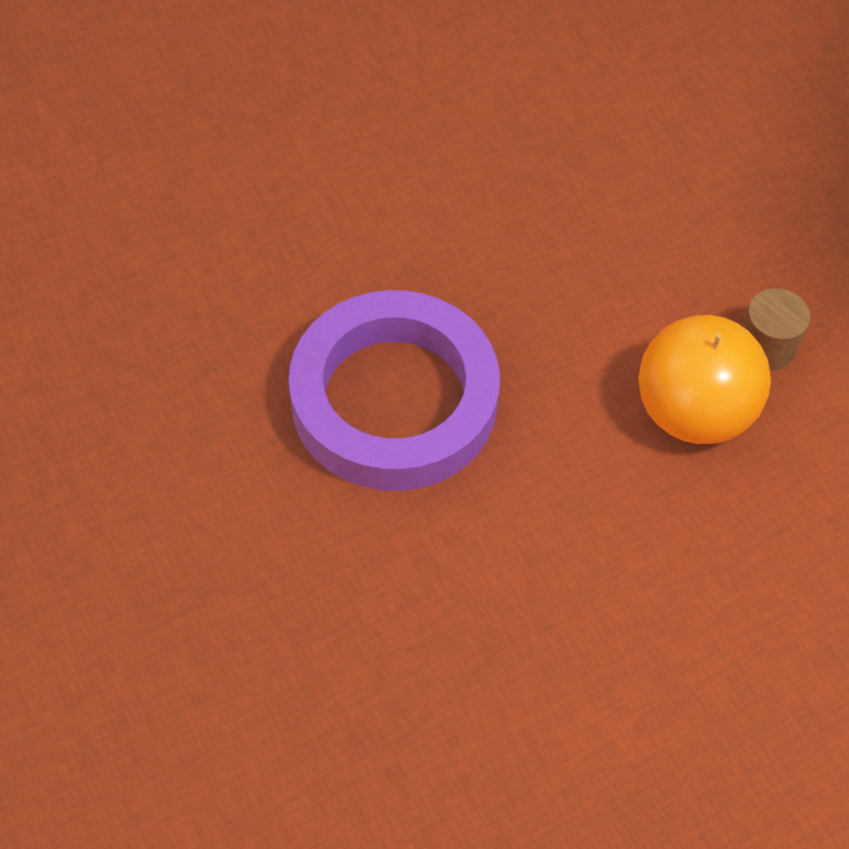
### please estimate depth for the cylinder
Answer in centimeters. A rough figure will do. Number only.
82

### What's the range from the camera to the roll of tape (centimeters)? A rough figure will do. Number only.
78

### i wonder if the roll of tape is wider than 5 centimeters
Yes.

